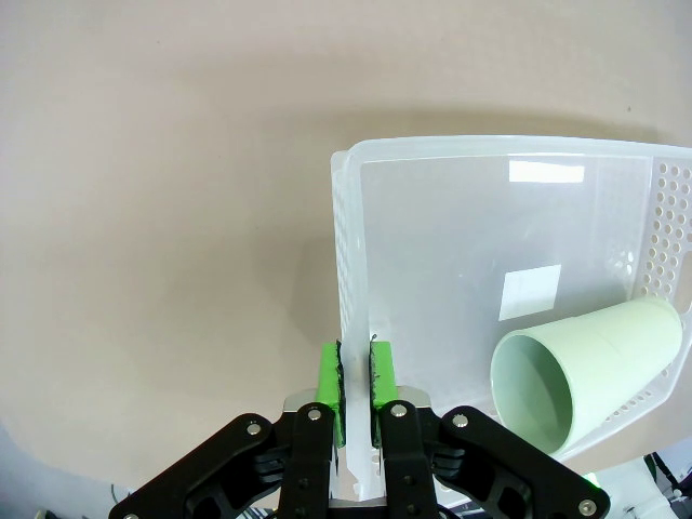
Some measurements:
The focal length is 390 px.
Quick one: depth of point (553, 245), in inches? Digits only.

9.3

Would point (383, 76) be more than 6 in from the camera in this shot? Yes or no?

Yes.

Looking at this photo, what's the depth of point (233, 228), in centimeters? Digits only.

25.5

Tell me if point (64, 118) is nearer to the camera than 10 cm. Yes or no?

No.

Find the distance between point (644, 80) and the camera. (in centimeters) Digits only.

21.6

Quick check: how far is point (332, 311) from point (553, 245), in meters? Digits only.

0.161

